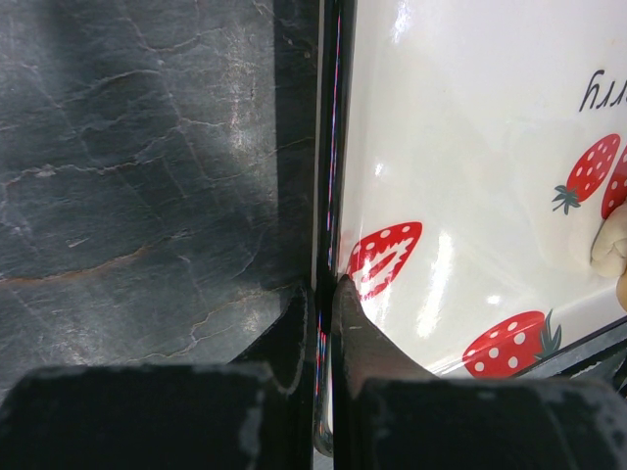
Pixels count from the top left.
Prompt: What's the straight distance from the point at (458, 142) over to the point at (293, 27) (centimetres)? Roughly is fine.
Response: 7 centimetres

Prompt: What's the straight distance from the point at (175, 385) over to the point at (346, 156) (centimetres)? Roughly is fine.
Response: 11 centimetres

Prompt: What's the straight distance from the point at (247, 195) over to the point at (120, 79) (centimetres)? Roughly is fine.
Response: 4 centimetres

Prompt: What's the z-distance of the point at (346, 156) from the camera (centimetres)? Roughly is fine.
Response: 13 centimetres

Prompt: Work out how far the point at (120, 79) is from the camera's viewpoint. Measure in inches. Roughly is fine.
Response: 4 inches

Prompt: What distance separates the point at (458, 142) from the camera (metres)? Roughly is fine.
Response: 0.15 metres

